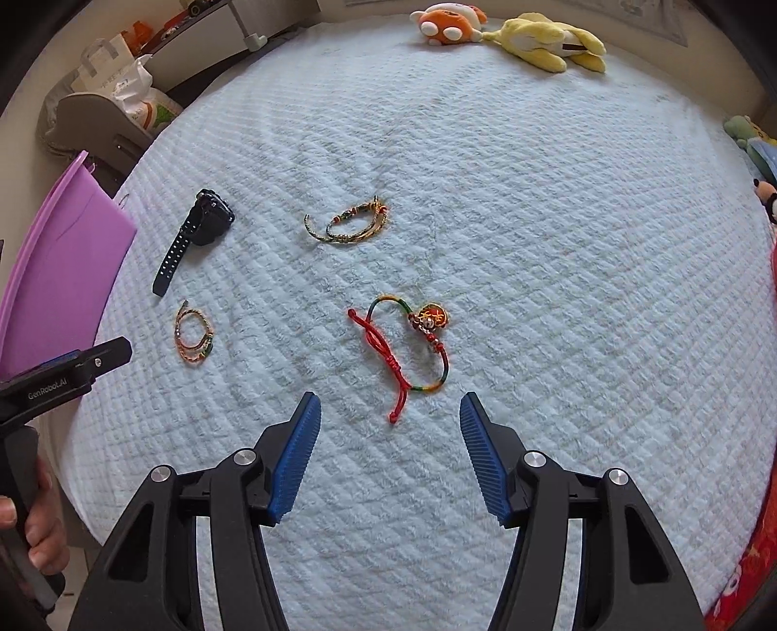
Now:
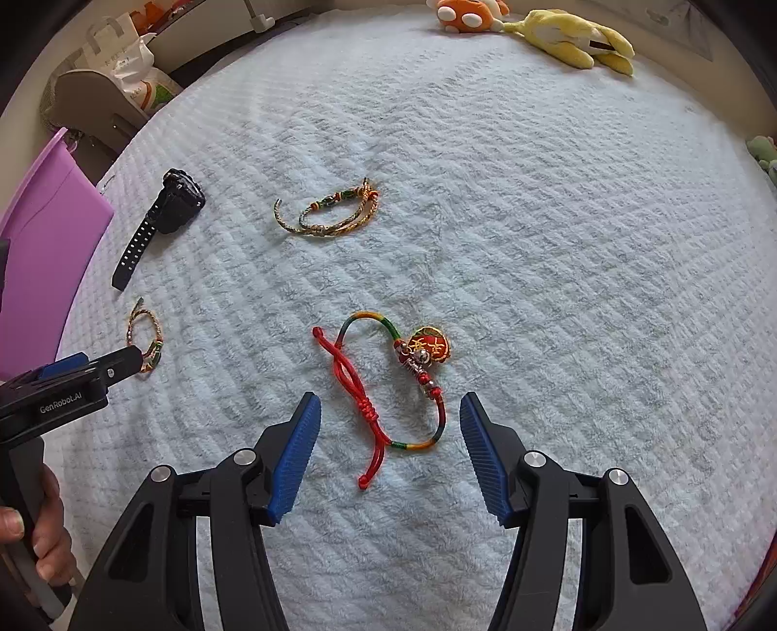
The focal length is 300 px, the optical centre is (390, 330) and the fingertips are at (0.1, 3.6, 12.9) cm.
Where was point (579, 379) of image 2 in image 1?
[546, 336]
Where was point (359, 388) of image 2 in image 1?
[386, 348]
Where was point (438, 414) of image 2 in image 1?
[443, 363]
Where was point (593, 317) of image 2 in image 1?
[555, 290]
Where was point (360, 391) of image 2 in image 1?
[386, 350]
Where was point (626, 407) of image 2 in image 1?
[588, 356]
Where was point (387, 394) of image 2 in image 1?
[406, 353]
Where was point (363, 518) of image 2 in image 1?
[394, 447]
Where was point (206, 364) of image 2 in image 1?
[258, 346]
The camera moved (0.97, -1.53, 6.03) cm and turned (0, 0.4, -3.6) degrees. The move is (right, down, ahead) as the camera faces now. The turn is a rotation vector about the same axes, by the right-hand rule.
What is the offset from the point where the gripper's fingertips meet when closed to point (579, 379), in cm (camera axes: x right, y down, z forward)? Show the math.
Match in image 1: (546, 336)
Lens distortion: too large to triangulate
Estimated depth ≈ 13.5 cm
Right of the camera ≈ 10.1 cm
Down from the camera ≈ 2.6 cm
Offset = (right, down, depth) − fingertips = (10.1, 2.6, 13.5) − (0.1, 3.6, 12.9) = (10.0, -1.0, 0.6) cm
Between the fingers? no
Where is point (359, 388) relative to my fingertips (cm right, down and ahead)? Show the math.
Match in image 1: (386, 348)
Lens distortion: small
Corrected for the turn = (386, 348) rotated by (0, -0.4, 3.6) degrees = (383, 348)
Parallax in y = 348 − 388 = -40 px
Pixels from centre = 348 − 330 = 18 px
Depth = (focal length × move down − pixels from centre × move ahead) / parallax = (300 × (-1.53) − 18 × 6.03) / (-40) = (-459 − 108.54) / (-40) = -567.54 / (-40) = 14.2 cm
Right of the camera = (x − centre x) × depth / focal length = (359 − 390) × 14.2 / 300 = -1.5 cm
Down from the camera = (y − centre y) × depth / focal length = (388 − 330) × 14.2 / 300 = 2.7 cm
Offset = (right, down, depth) − fingertips = (-1.5, 2.7, 14.2) − (0.1, 3.6, 12.9) = (-1.6, -0.9, 1.3) cm
Between the fingers? maybe
